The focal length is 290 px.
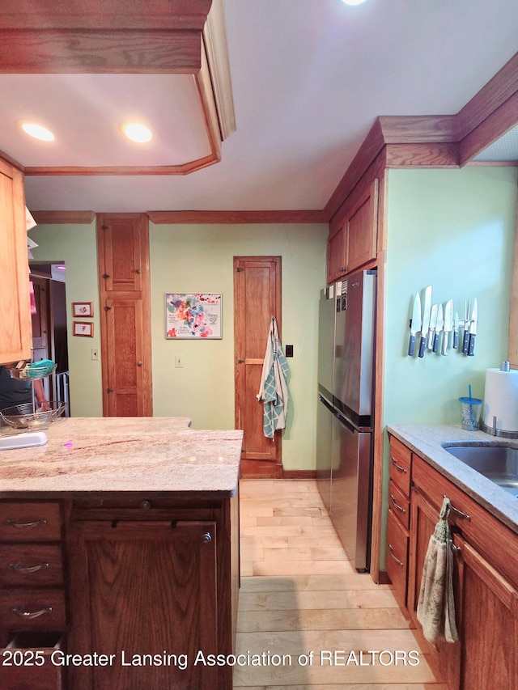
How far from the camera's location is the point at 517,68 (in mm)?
1114

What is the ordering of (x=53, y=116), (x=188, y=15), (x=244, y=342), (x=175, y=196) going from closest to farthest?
(x=188, y=15) → (x=53, y=116) → (x=175, y=196) → (x=244, y=342)

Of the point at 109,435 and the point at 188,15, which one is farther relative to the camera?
the point at 109,435

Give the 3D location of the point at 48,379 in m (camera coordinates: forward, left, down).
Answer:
(4.48, 3.21, 0.53)

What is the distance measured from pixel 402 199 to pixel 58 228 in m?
2.82

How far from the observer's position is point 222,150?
167 cm

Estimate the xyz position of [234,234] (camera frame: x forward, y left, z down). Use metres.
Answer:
(2.69, 0.23, -1.01)

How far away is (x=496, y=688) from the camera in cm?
87

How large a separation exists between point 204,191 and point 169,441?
182 cm

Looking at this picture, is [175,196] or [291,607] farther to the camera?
[175,196]

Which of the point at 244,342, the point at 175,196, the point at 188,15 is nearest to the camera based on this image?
the point at 188,15

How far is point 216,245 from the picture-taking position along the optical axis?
106 inches

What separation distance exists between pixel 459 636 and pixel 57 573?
142cm

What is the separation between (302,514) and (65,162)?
108 inches

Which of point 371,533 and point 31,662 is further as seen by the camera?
point 371,533

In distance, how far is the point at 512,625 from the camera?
0.82m

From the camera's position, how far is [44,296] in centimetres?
455

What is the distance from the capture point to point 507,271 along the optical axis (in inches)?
61.1

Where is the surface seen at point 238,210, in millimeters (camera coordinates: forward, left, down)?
(2604, 183, -1189)

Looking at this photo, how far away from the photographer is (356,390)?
1701 millimetres

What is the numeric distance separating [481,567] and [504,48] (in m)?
1.80

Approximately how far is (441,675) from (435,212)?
205cm

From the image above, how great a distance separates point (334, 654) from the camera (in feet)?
4.33
